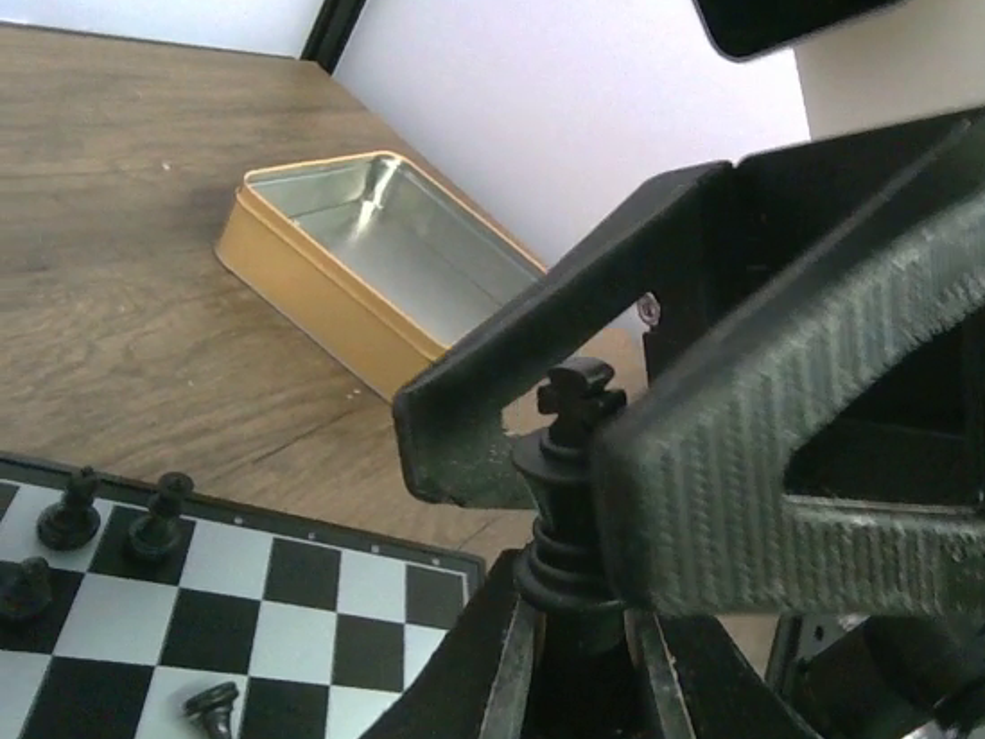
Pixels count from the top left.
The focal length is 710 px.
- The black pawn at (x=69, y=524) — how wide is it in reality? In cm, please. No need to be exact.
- 2 cm.
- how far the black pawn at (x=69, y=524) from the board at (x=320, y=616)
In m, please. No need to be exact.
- 0.10 m.
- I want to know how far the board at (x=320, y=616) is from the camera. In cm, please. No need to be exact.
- 30 cm.
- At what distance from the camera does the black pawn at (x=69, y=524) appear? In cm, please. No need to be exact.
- 26 cm.
